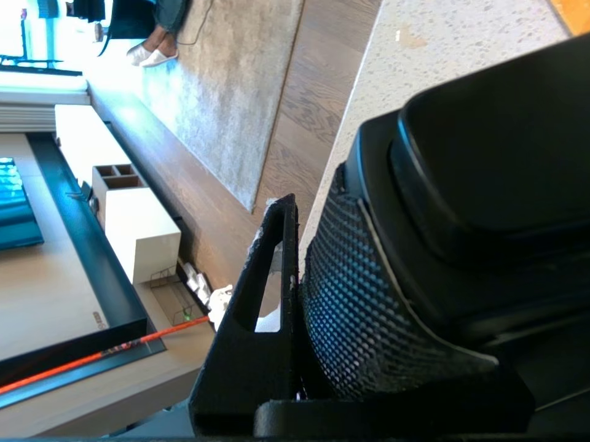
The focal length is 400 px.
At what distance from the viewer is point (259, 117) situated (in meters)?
1.97

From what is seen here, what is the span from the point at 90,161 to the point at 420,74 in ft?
10.71

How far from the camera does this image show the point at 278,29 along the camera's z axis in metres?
1.77

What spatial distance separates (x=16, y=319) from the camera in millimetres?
2286

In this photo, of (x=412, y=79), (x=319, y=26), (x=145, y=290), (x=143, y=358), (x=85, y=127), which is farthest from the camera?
(x=85, y=127)

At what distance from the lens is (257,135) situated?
2016mm

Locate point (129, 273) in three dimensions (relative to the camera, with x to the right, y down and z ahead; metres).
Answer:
(-1.119, 0.359, 2.702)

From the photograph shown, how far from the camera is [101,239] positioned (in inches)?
120.05

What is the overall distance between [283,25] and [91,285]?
2049 millimetres

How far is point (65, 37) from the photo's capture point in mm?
4447

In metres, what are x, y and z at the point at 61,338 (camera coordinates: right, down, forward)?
(-1.338, 0.675, 2.267)

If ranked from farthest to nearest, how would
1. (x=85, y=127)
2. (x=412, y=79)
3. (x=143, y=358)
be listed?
(x=85, y=127)
(x=143, y=358)
(x=412, y=79)

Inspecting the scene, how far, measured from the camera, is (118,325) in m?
2.38

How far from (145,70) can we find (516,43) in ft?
10.48

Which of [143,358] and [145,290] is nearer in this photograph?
[143,358]

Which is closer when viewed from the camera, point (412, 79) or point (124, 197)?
point (412, 79)

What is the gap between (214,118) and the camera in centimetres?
231.9

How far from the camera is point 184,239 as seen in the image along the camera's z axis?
2946 mm

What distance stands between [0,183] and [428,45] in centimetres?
370.6

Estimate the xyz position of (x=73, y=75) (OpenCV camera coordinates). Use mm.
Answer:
(-2392, -1576, 4321)

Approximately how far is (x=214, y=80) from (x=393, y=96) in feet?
6.78

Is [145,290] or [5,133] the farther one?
[5,133]

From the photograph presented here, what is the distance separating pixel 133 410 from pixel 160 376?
0.21 meters
